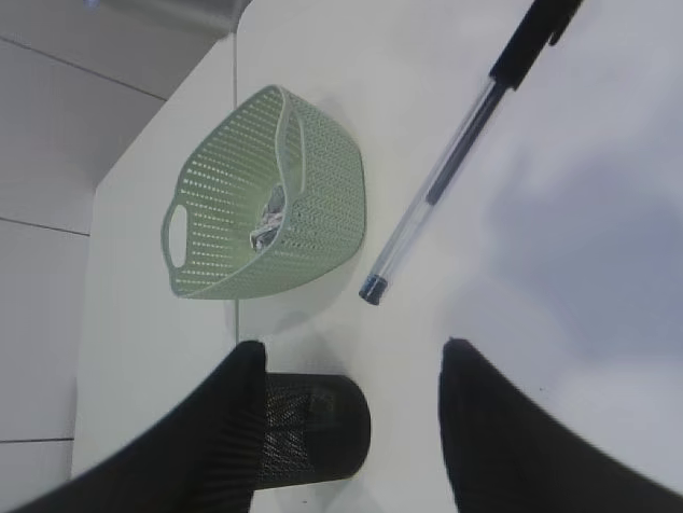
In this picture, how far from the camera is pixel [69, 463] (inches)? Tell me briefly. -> The camera is 37.4 in from pixel [69, 463].
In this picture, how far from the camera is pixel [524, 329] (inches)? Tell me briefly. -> The camera is 12.6 in from pixel [524, 329].
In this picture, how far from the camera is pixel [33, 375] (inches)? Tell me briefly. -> The camera is 37.4 in from pixel [33, 375].
